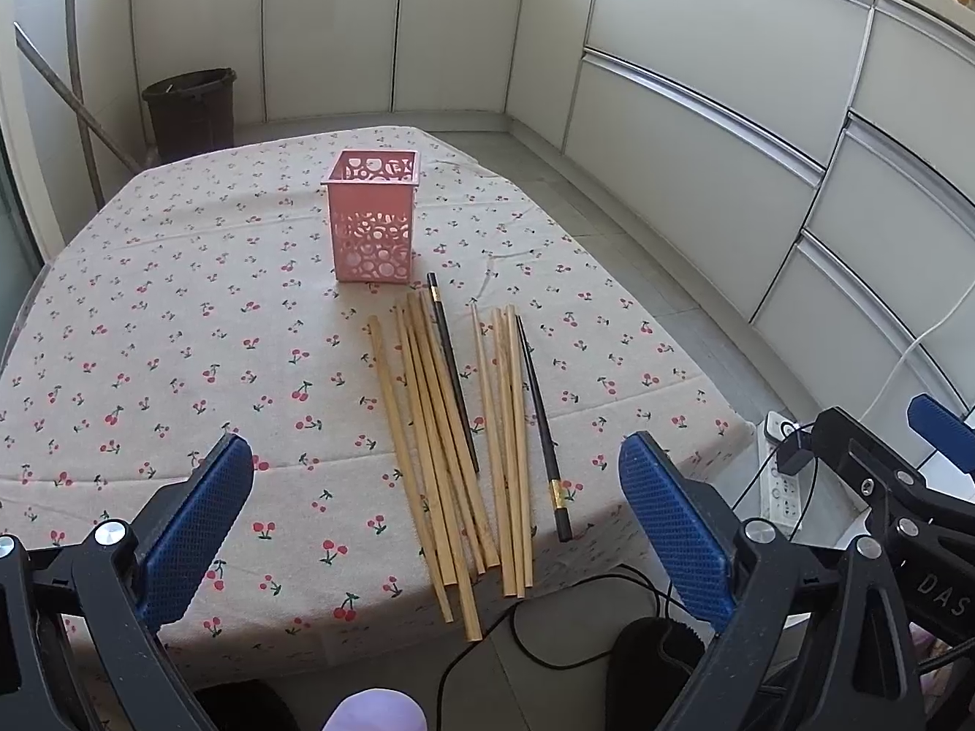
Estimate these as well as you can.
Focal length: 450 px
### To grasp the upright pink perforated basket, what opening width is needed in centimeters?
7.0

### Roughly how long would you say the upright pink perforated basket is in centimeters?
12.5

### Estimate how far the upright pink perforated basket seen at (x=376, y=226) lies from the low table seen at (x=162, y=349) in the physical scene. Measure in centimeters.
20.8

